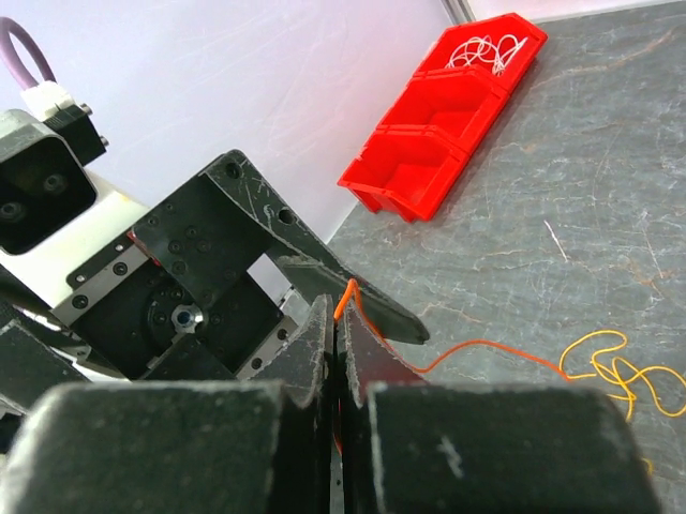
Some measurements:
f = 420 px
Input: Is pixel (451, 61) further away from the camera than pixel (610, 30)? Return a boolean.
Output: True
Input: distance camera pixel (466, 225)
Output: That's 0.584 m.
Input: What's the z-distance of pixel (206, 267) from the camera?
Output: It's 0.192 m away.
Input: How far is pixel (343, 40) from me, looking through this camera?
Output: 0.744 m, roughly.
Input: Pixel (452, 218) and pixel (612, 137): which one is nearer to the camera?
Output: Pixel (612, 137).
